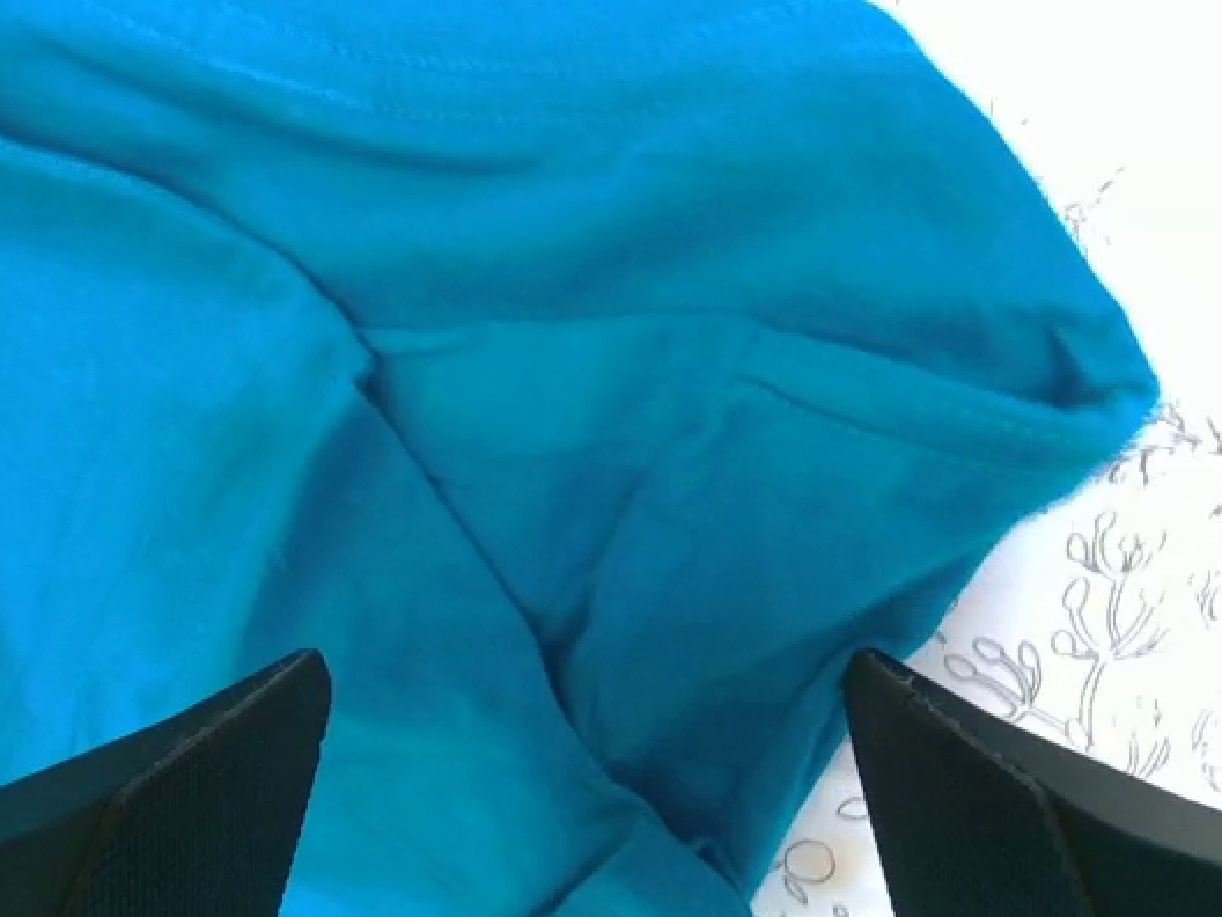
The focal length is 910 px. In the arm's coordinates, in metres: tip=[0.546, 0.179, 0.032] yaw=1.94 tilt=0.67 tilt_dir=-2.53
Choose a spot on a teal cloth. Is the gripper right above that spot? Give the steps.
Teal cloth: at (575, 357)
Where the gripper would land: (596, 649)
Gap right in the image ~ -0.003 m
Gap up in the image ~ 0.050 m
Image right, in the arm's axes = (cos(yaw), sin(yaw)) = (cos(1.94), sin(1.94)) = (-0.361, 0.933)
Image up, in the arm's axes = (-sin(yaw), cos(yaw)) = (-0.933, -0.361)
Move = gap right * image right + gap up * image up = -0.003 * (-0.361, 0.933) + 0.050 * (-0.933, -0.361) = (-0.046, -0.021) m
Goal = tip + move = (0.546, 0.179) + (-0.046, -0.021) = (0.500, 0.158) m
Distance to move = sqrt((-0.046)**2 + (-0.021)**2) = 0.051 m
Lined up (within 0.02 m)? 0.051 >= 0.02, so no
